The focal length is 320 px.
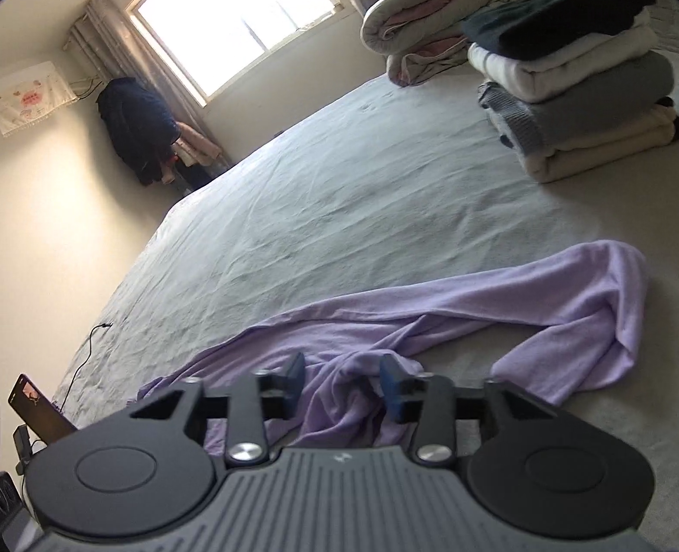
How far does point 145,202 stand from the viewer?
2233 mm

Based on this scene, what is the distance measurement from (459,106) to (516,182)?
0.286 m

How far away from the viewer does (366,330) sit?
0.244 meters

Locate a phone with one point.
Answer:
(35, 410)

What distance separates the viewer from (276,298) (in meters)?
0.363

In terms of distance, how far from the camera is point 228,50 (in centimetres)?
201.3

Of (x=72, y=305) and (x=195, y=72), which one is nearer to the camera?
(x=72, y=305)

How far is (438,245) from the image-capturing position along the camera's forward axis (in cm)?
27.0

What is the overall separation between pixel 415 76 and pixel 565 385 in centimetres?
87.0

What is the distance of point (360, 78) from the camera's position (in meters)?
2.041

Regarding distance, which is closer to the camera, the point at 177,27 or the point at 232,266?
the point at 232,266

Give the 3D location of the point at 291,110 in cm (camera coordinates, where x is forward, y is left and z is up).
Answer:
(223.1, 37.1, 127.3)

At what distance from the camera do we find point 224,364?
0.321m

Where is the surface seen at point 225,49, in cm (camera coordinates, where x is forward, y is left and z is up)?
(200.6, 92.0, 183.5)

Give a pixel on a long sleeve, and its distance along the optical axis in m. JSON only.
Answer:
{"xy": [555, 297], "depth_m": 0.158}

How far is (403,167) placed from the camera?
412 millimetres

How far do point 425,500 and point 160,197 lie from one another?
9.489 feet

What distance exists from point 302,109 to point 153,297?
79.83 inches

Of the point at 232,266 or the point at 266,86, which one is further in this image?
the point at 266,86

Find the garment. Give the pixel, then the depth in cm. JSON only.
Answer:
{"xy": [351, 397], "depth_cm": 16.7}
